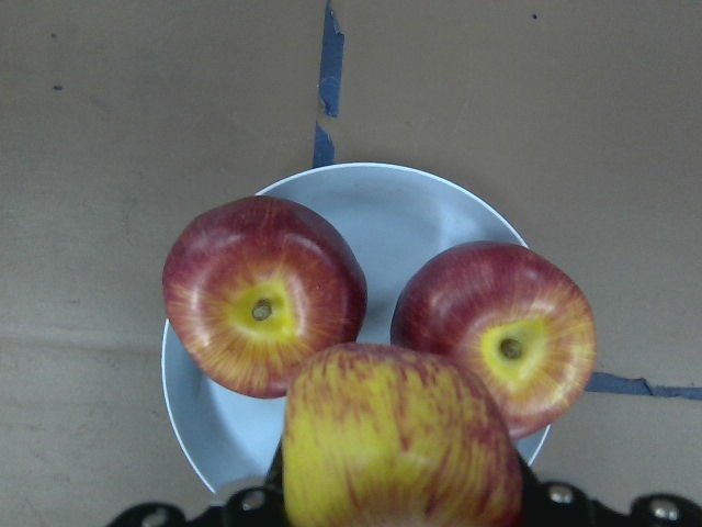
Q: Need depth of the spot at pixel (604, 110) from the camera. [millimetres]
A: 242mm.
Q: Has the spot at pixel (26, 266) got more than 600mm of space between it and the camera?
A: Nope.
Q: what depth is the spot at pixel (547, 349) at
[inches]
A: 7.1in.
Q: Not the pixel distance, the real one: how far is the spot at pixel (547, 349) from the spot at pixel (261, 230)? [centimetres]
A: 10.9cm.
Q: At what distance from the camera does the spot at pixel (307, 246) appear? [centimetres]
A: 17.5cm.
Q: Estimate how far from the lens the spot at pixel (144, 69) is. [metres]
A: 0.236m.
